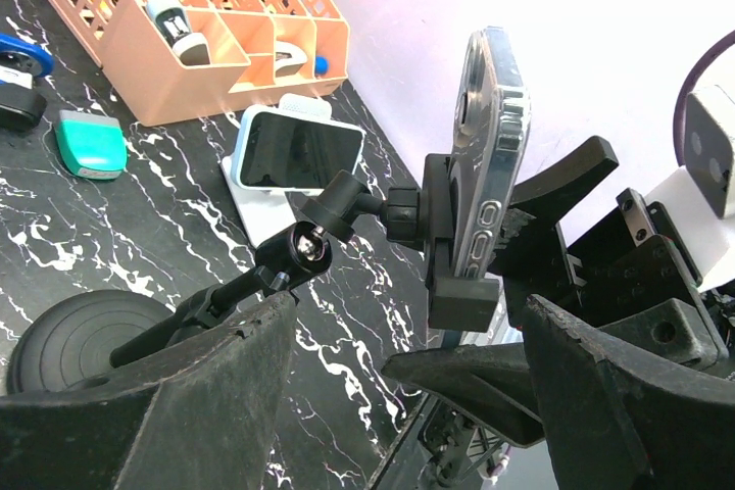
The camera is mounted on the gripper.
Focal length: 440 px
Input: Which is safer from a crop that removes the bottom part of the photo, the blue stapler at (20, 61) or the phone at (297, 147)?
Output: the blue stapler
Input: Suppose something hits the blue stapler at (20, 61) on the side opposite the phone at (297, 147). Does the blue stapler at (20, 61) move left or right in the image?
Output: right
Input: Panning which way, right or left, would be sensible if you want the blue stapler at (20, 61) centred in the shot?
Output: left
